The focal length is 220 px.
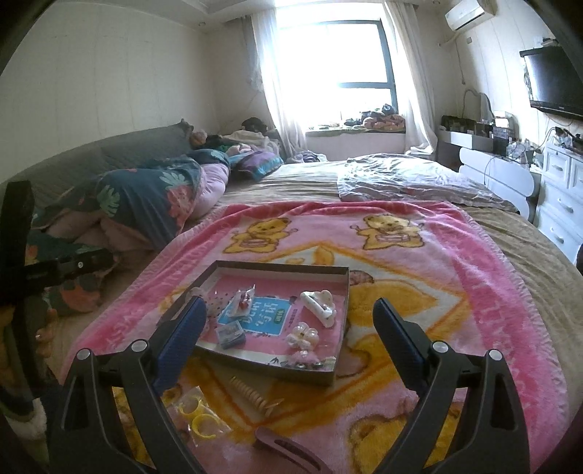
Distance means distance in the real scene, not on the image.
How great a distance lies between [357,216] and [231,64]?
3.01 meters

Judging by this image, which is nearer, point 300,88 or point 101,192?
point 101,192

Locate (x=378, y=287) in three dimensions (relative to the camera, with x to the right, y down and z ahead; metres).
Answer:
(0.170, 0.092, 0.396)

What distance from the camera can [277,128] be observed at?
2.53 m

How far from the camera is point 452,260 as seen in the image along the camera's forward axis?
0.41 metres

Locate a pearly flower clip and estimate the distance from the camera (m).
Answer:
(302,335), 0.296 m

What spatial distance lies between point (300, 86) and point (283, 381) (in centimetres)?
318.1

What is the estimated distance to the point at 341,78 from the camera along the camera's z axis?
2.62m

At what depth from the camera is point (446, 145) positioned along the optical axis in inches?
76.94

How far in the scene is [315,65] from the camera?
98.41 inches

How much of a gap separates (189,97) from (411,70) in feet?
8.67

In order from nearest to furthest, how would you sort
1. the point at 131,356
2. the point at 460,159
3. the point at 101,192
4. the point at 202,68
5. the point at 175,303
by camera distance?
the point at 131,356
the point at 175,303
the point at 101,192
the point at 460,159
the point at 202,68

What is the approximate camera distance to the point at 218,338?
12.14 inches

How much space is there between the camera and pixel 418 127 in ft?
6.99

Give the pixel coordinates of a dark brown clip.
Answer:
(287, 450)

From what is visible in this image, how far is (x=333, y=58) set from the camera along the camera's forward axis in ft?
8.12

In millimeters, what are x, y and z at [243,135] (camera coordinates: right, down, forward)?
(-520, -1171, 2303)

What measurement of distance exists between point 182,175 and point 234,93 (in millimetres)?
2498

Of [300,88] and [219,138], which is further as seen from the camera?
[300,88]
